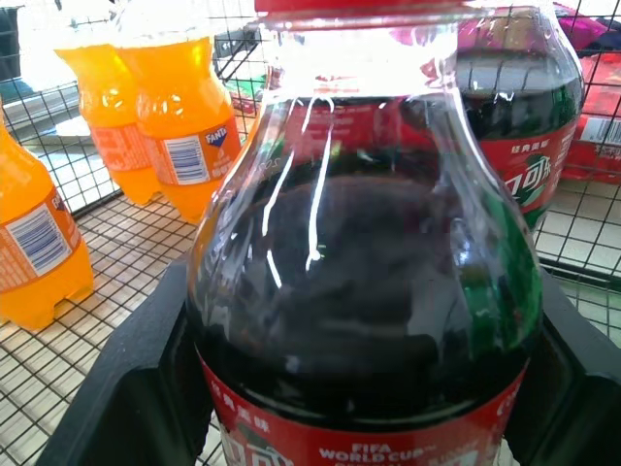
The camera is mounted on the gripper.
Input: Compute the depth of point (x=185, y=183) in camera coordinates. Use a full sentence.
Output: The range from the camera to point (x=185, y=183) is 0.257m.
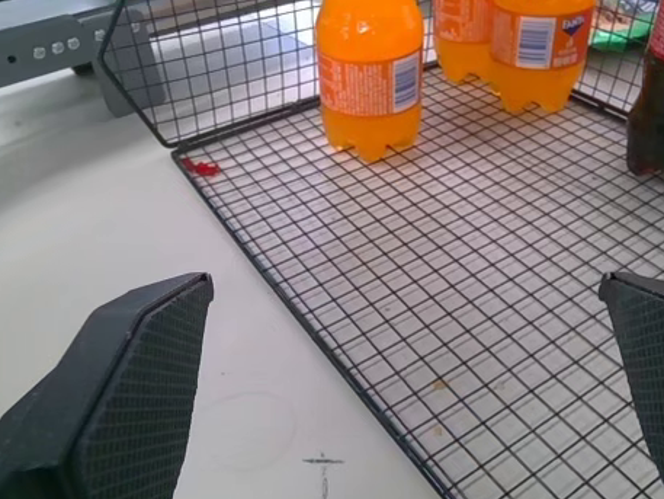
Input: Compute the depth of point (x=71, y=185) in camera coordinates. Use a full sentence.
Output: The range from the camera to point (x=71, y=185) is 0.369m.
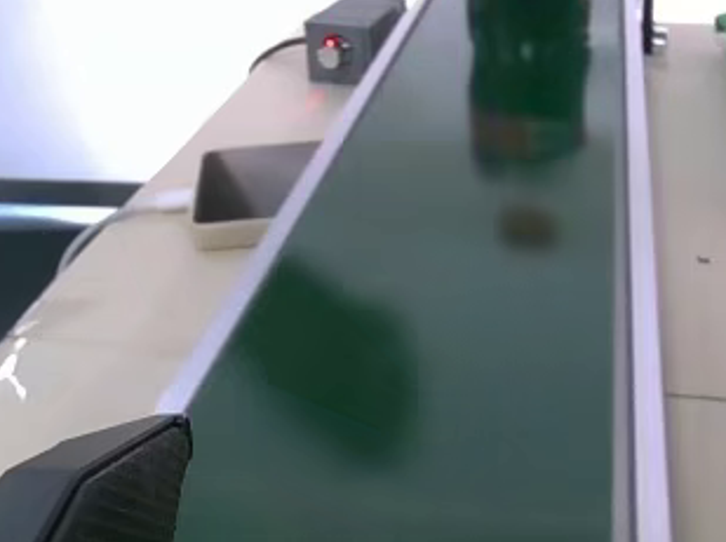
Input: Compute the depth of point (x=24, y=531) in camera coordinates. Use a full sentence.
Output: The range from the camera to point (x=24, y=531) is 0.069m.
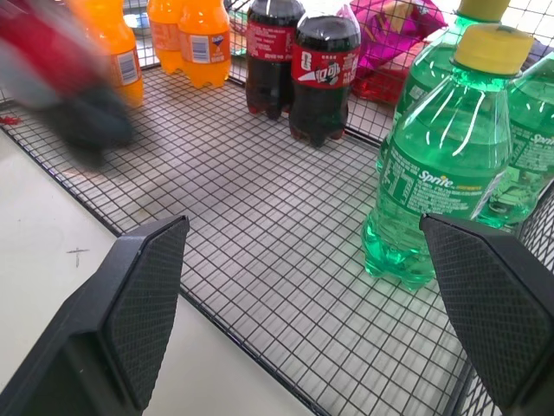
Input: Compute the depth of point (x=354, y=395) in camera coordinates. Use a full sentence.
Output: The range from the camera to point (x=354, y=395) is 0.189m.
